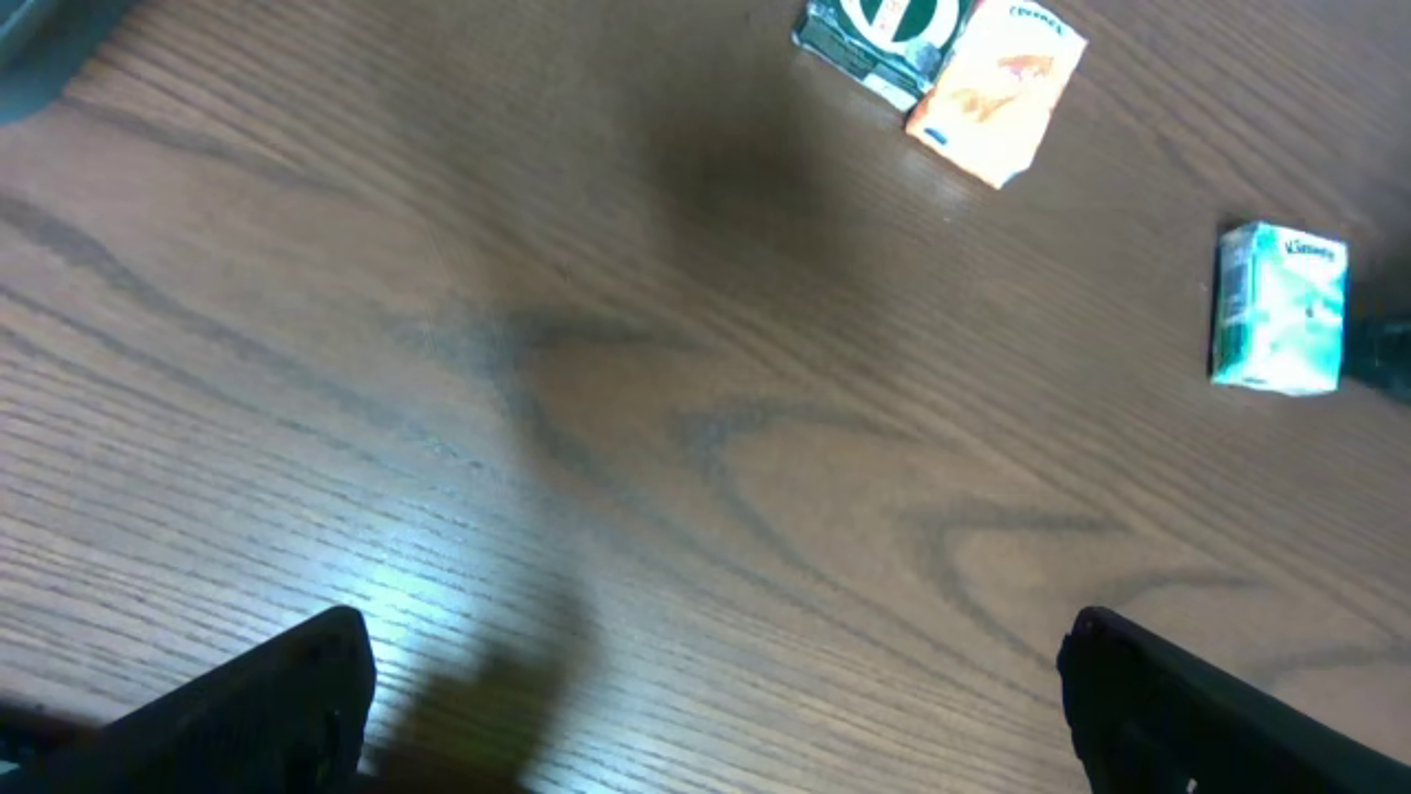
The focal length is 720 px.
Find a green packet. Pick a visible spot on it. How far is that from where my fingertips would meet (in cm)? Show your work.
Where the fingertips would meet: pixel (702, 652), depth ≈ 9.5 cm
Green packet: pixel (1282, 301), depth ≈ 33.5 cm
Ahead = object depth − fingertip depth = 33.5 − 9.5 = 24.0 cm
Right of the fingertips ≈ 27.2 cm
Down from the fingertips ≈ -8.0 cm
Distance = √(ahead² + right² + down²) = √(24.0² + 27.2² + (-8.0)²) = 37.1 cm
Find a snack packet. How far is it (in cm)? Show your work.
Pixel: (982, 117)
Edges: (950, 56), (1050, 116)
Size in the image = √((1050 − 950)² + (116 − 56)²) = 117 px
Real size ≈ 5.1 cm
Depth = focal length × real size ÷ size in the image = 720 × 5.1 ÷ 117 = 31.4 cm
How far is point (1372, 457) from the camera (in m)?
0.381
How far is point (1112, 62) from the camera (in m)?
0.352
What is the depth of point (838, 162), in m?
0.310
